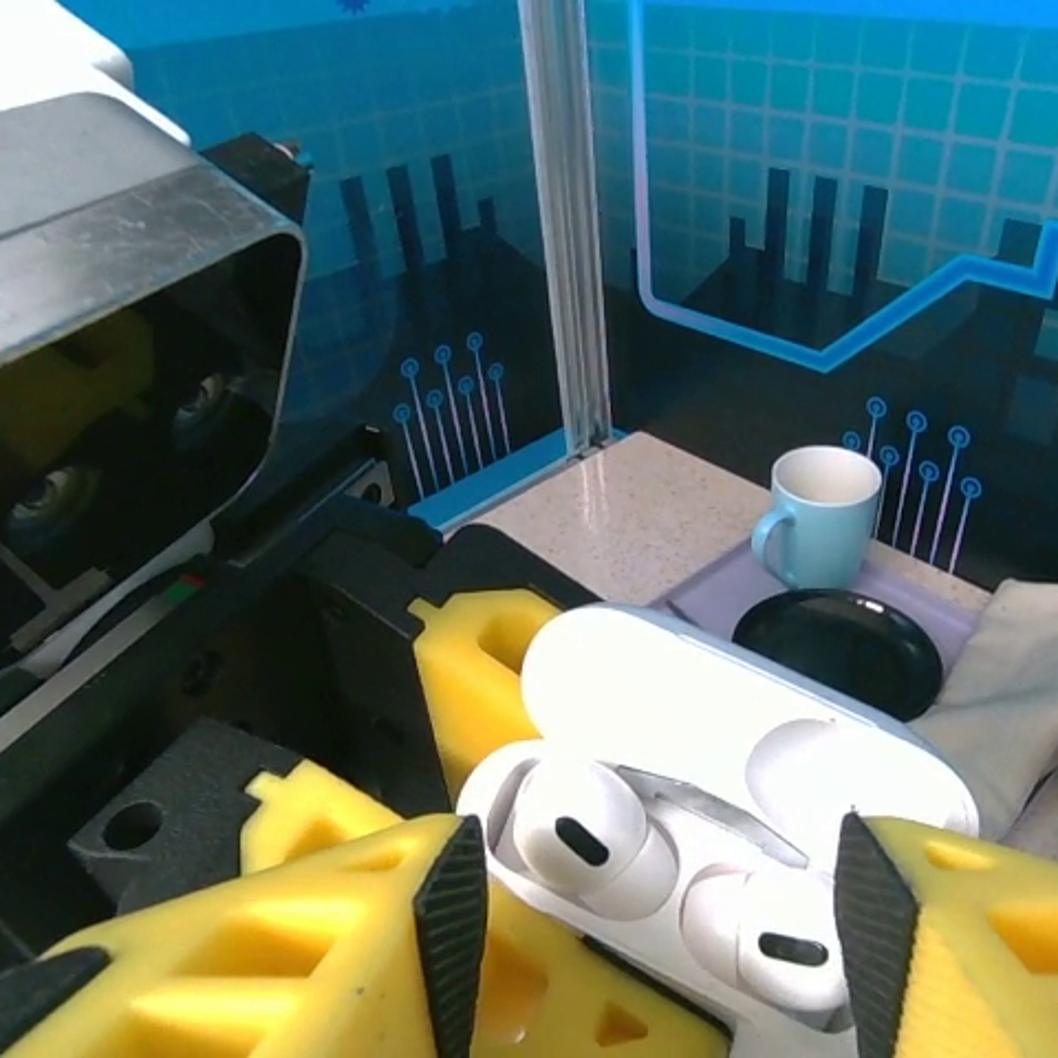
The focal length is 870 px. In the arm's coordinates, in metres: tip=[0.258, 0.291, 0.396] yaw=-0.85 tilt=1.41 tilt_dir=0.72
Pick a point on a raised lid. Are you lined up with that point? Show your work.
Raised lid: at (713, 695)
Going straight down, the gripper lands at: (664, 910)
Error right in the image ≈ 0.007 m
Error up in the image ≈ 0.020 m
Image right, in the arm's axes = (cos(yaw), sin(yaw)) = (cos(-0.85), sin(-0.85)) = (0.660, -0.751)
Image up, in the arm's axes = (-sin(yaw), cos(yaw)) = (0.751, 0.660)
Move = error right × image right + error up × image up = 0.007 × (0.660, -0.751) + 0.020 × (0.751, 0.660) = (0.020, 0.008) m
Target = tip + move = (0.258, 0.291) + (0.020, 0.008) = (0.278, 0.299) m
Length of the move = √(0.020² + 0.008²) = 0.022 m
Lined up (within 0.02 m)? 0.022 ≥ 0.02, so no
